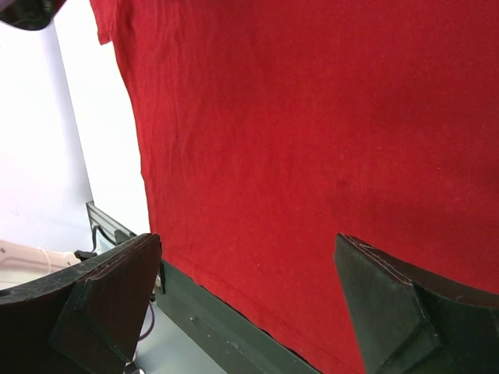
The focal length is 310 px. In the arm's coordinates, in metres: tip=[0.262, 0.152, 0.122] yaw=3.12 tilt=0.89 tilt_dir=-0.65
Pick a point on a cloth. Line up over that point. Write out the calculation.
Cloth: pixel (312, 118)
Where the gripper would land: (357, 168)
Error right in the image ~ -0.044 m
Error up in the image ~ 0.031 m
Image right, in the arm's axes = (cos(yaw), sin(yaw)) = (cos(3.12), sin(3.12)) = (-1.000, 0.022)
Image up, in the arm's axes = (-sin(yaw), cos(yaw)) = (-0.022, -1.000)
Move = error right * image right + error up * image up = -0.044 * (-1.000, 0.022) + 0.031 * (-0.022, -1.000) = (0.043, -0.032) m
New position = tip + move = (0.262, 0.152) + (0.043, -0.032) = (0.305, 0.120) m
Length of the move = sqrt(0.043**2 + (-0.032)**2) = 0.054 m
Lined up before moving (within 0.02 m)? 0.054 >= 0.02, so no
